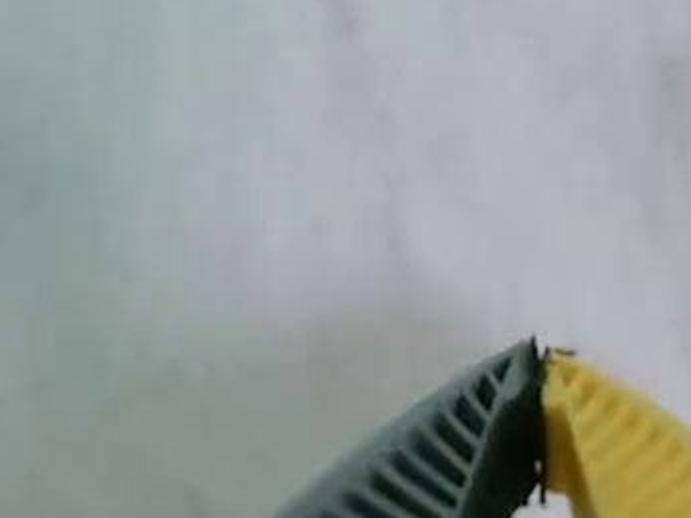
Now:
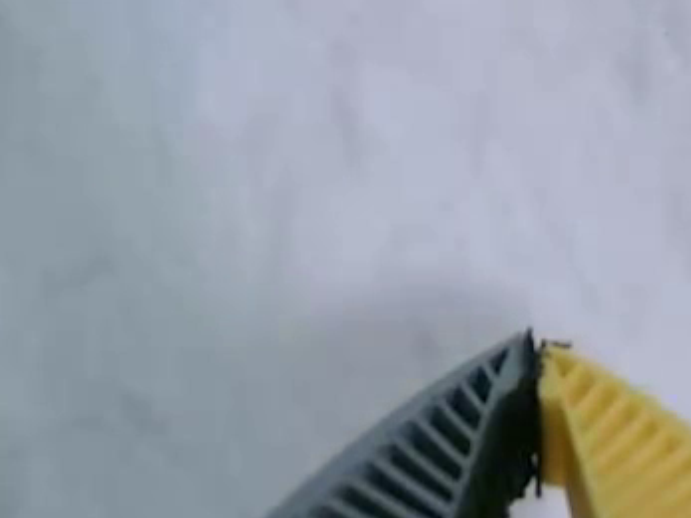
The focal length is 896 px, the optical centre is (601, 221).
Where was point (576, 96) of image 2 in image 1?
[596, 227]
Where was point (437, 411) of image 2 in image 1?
on the gripper
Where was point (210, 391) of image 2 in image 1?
[262, 483]
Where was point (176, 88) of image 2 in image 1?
[249, 212]
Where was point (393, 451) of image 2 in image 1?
on the gripper
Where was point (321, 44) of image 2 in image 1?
[377, 177]
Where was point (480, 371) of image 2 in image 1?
on the gripper
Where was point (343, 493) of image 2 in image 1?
on the gripper
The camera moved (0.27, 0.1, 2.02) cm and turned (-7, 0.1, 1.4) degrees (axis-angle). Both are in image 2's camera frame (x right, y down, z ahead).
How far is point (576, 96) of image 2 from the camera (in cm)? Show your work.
Match in image 1: (596, 227)
Lens distortion: small
With the camera's turn undone = (596, 227) rotated by (7, -0.1, -1.4) degrees = (593, 117)
Shift in y = 117 − 96 = 21 px
Pixels from centre = 117 − 221 = -104 px
Depth = (focal length × move down − pixels from centre × move ahead) ÷ shift = (896 × 0.1 − (-104) × 2.02) ÷ 21 = (89.6 − (-210.08)) ÷ 21 = 299.68 ÷ 21 = 14.3 cm
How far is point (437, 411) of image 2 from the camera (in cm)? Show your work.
Match in image 1: it moves with the camera, so can't triangulate
Depth by eye ≈ 10.8 cm
